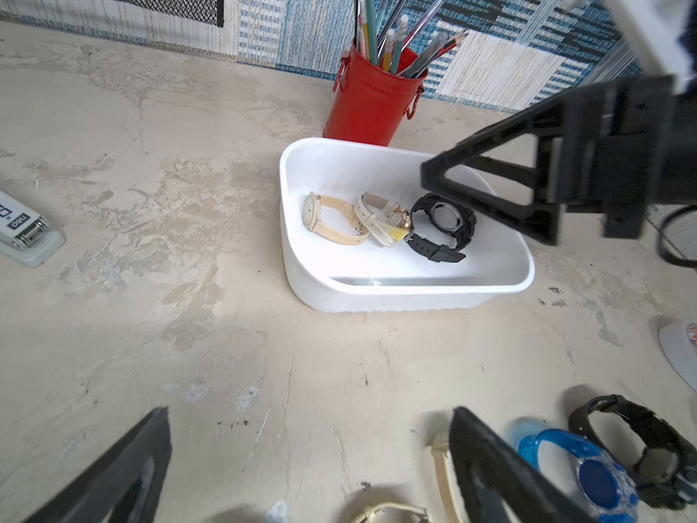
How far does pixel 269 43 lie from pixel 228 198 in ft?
1.061

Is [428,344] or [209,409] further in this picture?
[428,344]

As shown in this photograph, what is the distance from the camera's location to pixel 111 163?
0.851ft

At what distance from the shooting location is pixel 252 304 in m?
0.241

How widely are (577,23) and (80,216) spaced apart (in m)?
0.849

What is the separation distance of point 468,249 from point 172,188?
13.25 inches

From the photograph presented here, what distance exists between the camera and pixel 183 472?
0.563ft

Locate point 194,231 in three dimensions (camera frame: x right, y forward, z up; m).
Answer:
(-0.144, 0.256, 0.027)

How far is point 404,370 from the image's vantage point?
0.263m

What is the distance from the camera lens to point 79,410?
0.165 m

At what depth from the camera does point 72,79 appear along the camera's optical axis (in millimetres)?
296

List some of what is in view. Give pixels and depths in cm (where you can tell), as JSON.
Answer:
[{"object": "back wall", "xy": [495, 68], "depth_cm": 61.3}, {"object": "storage box", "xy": [405, 294]}]

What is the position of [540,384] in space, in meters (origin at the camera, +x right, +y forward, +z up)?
(0.182, 0.311, -0.110)

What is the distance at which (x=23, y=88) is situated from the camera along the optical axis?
0.266 metres

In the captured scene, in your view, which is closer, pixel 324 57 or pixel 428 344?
pixel 428 344

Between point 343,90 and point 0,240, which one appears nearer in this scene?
point 0,240

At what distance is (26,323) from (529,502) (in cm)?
27.9

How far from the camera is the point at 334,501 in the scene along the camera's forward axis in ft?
0.643
